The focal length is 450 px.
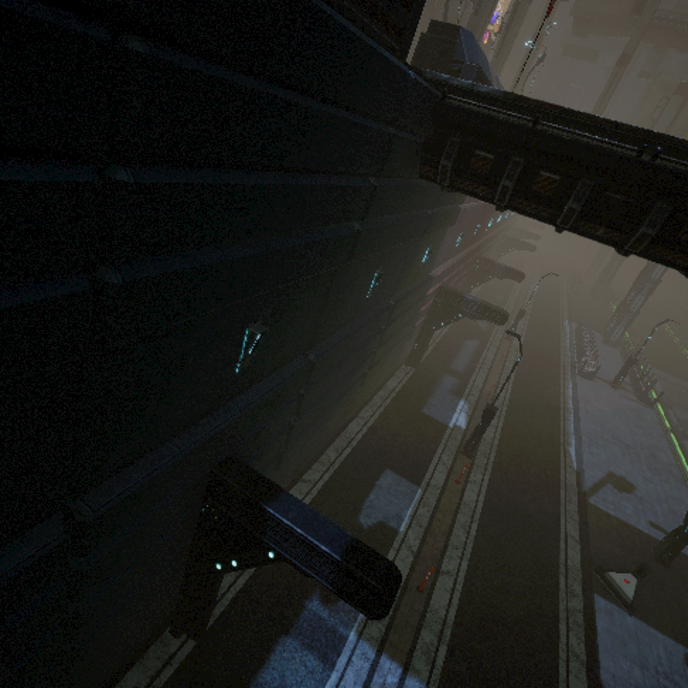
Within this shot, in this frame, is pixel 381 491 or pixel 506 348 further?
pixel 506 348

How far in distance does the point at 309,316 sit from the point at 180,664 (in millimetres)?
7835

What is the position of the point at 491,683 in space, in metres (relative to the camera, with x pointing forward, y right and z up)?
(11.72, 3.57, -8.28)

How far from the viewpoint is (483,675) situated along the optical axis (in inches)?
464

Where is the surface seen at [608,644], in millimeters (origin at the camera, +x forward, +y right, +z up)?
(13974, 7509, -8605)

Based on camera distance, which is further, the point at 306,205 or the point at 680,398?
the point at 680,398

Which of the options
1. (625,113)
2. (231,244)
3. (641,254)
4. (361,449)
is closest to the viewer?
(231,244)

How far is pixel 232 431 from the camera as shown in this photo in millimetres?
7990

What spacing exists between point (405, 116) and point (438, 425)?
15.4 metres

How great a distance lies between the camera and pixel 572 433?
24.9 meters

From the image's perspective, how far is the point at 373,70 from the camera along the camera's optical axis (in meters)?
6.43

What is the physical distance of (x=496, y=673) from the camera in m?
12.0

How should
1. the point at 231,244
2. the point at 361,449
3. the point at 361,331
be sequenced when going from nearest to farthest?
the point at 231,244 < the point at 361,331 < the point at 361,449

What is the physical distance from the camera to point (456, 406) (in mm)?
23346

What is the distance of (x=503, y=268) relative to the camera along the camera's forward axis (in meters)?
33.5

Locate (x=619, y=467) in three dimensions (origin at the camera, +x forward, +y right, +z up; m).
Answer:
(23.40, 13.26, -5.95)

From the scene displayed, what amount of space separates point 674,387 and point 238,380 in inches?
1786

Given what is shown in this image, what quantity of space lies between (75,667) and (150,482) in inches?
132

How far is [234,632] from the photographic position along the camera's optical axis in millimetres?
10490

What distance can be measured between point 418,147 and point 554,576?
1407cm

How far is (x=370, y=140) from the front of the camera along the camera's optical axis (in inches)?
295

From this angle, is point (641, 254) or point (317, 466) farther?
point (317, 466)

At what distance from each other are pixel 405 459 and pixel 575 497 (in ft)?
24.9
